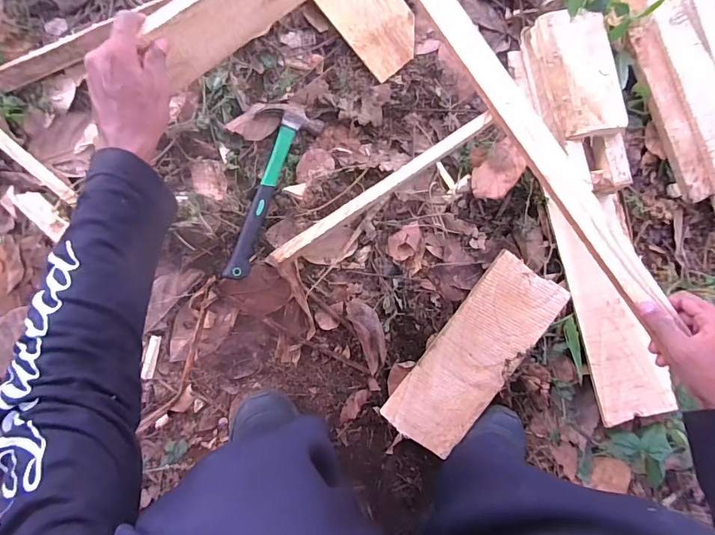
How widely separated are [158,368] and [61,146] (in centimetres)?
33.6

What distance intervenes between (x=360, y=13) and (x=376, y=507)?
74.1 centimetres

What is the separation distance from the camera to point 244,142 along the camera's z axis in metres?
0.59

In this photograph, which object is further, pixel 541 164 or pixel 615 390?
pixel 615 390

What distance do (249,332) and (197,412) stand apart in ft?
0.44

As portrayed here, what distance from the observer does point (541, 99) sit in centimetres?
62.2

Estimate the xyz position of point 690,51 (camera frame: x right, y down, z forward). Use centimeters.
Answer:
(50.1, -32.6, 62.8)

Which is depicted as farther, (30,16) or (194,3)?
(30,16)

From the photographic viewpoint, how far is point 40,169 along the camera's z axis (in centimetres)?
56.7

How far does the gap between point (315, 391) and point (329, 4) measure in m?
0.57

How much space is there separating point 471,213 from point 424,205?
0.08 metres

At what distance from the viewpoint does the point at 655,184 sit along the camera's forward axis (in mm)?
669

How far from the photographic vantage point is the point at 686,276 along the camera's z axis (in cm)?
66.2

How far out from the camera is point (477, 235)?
0.65m

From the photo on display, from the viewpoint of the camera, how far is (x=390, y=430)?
2.068 ft

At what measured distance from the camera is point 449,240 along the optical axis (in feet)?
2.10

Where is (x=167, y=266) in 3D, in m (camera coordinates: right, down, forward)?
(-0.271, -0.002, 0.597)

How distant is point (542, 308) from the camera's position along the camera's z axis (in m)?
0.62

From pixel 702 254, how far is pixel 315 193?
0.64 meters

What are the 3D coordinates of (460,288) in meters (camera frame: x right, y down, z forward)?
(0.157, 0.033, 0.638)

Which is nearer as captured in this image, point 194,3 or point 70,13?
point 194,3
